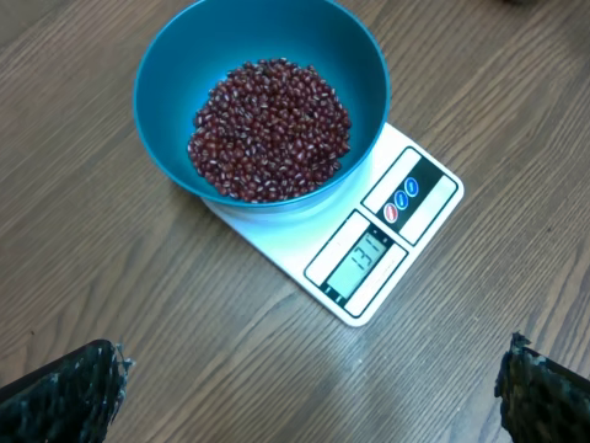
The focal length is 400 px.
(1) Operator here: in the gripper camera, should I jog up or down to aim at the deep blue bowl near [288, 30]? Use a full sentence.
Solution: The gripper, to aim squarely at the deep blue bowl near [288, 30], must move in the image up.
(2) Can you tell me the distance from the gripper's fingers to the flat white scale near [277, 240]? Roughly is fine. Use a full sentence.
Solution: Measured from the fingertips, the flat white scale near [277, 240] is 9 in away.
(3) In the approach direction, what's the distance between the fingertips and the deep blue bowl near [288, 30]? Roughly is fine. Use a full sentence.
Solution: The along-axis distance from the fingertips to the deep blue bowl near [288, 30] works out to 11 in.
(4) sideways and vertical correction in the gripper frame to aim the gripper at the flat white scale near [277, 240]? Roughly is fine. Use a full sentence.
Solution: In the gripper frame, pointing the fingers straight at the flat white scale near [277, 240] calls for a shift of 1 in to the left and 3 in down.
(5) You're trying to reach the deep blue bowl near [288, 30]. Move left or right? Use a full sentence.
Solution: Measured against the claw, the deep blue bowl near [288, 30] lies left.
